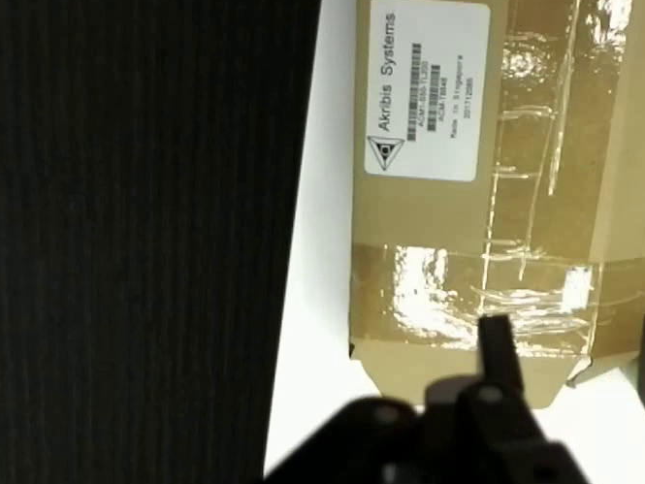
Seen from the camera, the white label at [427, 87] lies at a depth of 315 mm.
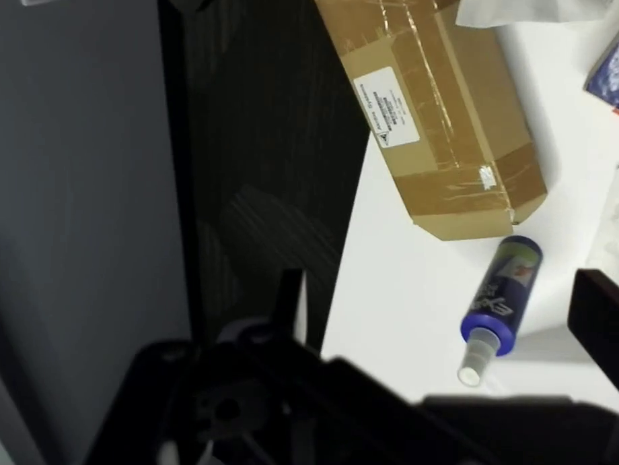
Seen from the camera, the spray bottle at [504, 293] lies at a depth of 473 mm.
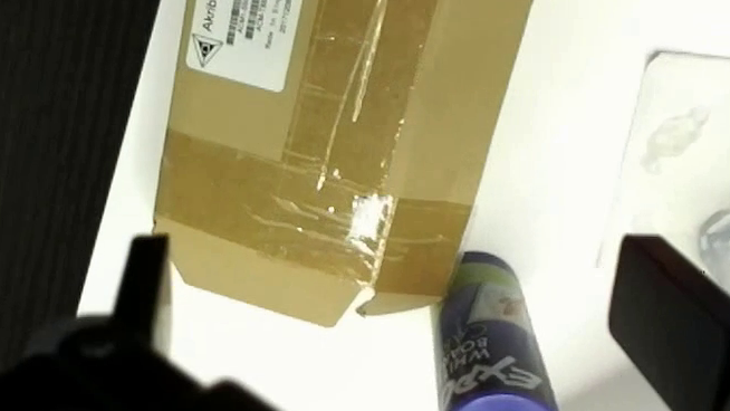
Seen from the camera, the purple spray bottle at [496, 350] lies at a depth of 372 mm.
